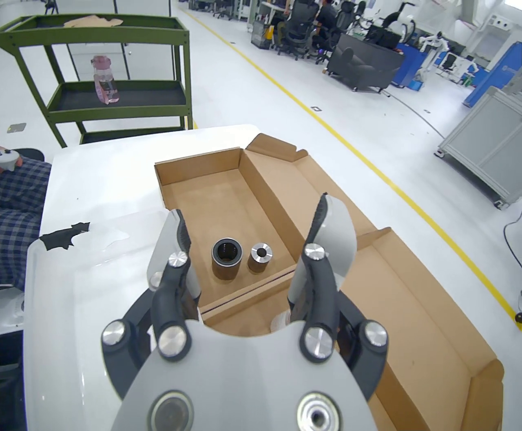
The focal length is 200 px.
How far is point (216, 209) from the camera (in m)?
0.444
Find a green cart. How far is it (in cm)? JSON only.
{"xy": [117, 112], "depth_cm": 87.6}
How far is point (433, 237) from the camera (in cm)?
129.6
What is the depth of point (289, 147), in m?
0.562
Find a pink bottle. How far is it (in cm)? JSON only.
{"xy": [105, 83], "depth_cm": 92.5}
